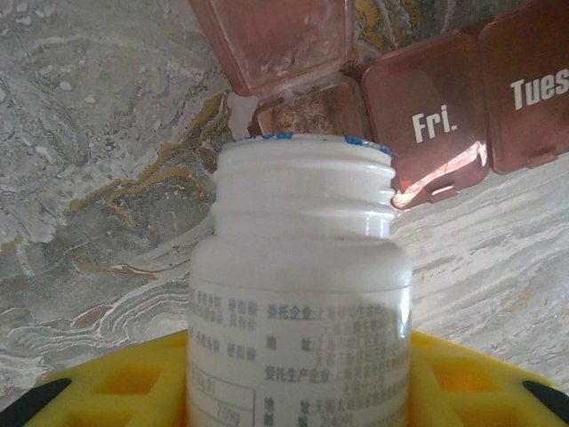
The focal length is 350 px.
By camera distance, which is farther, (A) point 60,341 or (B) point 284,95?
(A) point 60,341

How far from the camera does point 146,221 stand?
11.4cm

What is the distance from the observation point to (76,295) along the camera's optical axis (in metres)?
0.122

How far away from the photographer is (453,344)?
76mm

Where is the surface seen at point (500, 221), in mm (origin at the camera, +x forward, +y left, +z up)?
(126, -77, -3)

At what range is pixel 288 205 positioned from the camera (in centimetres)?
6.0

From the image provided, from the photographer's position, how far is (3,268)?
0.116 metres

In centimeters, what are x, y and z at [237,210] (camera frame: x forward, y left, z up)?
(6.3, 0.9, 0.1)

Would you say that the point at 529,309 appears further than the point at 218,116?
Yes

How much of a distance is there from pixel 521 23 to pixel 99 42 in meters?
0.106

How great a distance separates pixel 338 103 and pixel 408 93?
0.017 metres

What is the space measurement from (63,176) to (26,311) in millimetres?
55

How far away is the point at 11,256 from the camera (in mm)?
115

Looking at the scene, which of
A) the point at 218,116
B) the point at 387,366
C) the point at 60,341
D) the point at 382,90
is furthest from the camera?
the point at 60,341

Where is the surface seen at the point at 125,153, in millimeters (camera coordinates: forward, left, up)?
(105, 49, 18)

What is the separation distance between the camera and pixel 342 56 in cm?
7.9

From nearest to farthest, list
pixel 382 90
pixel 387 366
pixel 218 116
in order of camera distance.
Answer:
pixel 387 366, pixel 382 90, pixel 218 116

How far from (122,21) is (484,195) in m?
0.125

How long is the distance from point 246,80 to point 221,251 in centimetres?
3.8

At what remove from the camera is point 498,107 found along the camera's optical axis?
8.6 cm

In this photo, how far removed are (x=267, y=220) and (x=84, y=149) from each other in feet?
0.244

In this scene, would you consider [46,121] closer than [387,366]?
No

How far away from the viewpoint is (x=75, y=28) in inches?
3.60
